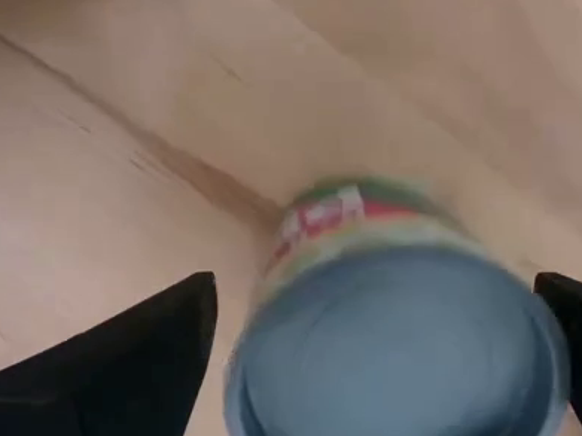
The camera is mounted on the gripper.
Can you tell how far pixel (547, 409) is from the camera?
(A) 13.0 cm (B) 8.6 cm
B
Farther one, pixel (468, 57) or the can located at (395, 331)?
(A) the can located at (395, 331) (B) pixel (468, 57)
B
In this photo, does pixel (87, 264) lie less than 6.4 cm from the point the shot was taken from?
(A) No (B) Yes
A
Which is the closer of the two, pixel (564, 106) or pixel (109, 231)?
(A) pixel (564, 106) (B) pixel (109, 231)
A
